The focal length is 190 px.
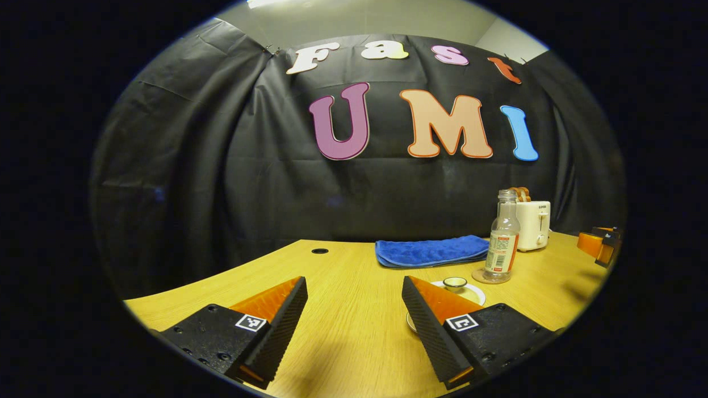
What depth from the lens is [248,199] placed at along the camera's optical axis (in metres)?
0.573

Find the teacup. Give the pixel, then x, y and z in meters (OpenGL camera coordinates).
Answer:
(455, 284), at (0.157, -0.151, -0.222)

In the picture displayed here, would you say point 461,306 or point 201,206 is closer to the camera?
point 461,306

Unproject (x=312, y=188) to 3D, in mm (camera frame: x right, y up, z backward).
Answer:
(-155, 44, -666)

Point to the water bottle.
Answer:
[502, 238]

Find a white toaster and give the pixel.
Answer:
(534, 224)

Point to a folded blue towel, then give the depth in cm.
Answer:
[428,250], 42.2 cm

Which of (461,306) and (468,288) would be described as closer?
(461,306)

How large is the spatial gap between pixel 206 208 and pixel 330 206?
46.0cm

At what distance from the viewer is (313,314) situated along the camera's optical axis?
0.659ft

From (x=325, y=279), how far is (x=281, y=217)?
40.5 cm

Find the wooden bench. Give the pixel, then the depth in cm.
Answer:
(344, 311), 21.2 cm

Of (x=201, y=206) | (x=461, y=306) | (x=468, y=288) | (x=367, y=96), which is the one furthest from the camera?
(x=367, y=96)

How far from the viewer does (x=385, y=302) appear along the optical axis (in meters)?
0.234

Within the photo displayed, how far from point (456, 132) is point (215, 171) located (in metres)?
0.870

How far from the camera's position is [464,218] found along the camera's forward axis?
56.1cm

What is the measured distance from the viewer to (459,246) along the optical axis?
42.4cm

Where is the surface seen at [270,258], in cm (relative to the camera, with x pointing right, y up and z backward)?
(-23.0, -18.4, -44.0)

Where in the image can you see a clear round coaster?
[480,278]

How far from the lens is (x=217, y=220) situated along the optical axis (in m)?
0.498

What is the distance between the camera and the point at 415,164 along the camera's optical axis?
0.593 m

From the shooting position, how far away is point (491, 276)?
231 mm

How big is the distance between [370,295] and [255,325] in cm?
24.6
